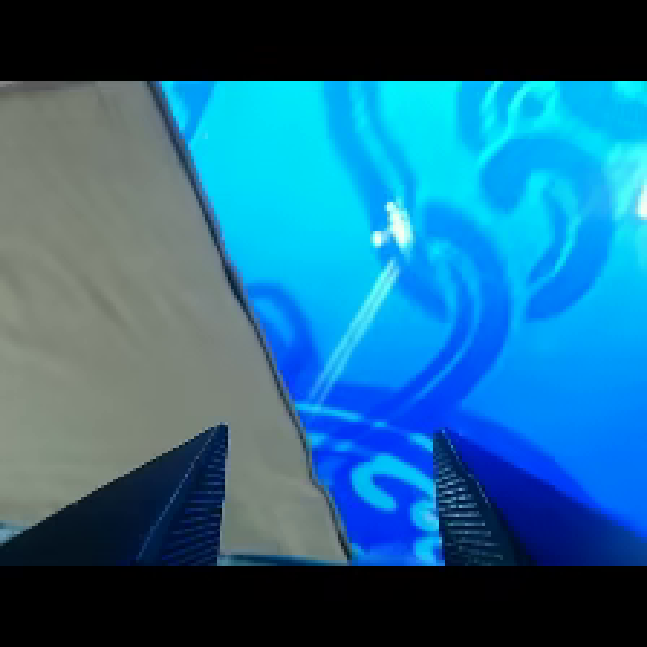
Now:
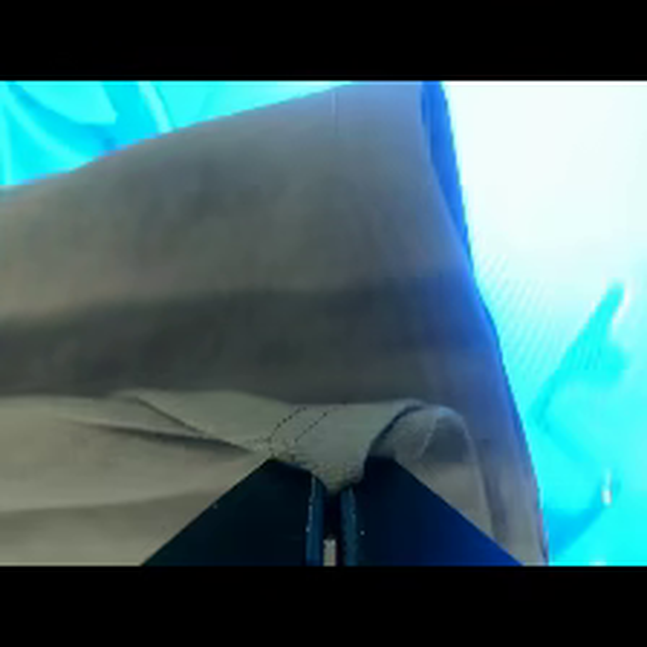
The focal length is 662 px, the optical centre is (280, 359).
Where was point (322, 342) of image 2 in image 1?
out of view
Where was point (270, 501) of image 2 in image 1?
on the gripper
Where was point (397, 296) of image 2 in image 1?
out of view
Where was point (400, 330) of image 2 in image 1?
out of view
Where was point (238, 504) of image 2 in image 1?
on the gripper
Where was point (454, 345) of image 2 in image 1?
out of view
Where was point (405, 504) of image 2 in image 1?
on the gripper
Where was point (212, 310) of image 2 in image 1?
out of view
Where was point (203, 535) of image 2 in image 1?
on the gripper
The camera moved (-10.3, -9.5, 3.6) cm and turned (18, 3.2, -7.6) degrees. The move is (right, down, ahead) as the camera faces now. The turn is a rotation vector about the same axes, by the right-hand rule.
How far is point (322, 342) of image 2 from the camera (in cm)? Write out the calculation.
Same point in image 1: out of view, so can't triangulate
Depth by eye ≈ 18.8 cm
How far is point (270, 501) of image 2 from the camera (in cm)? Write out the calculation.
Same point in image 1: it moves with the camera, so can't triangulate
Depth by eye ≈ 11.9 cm
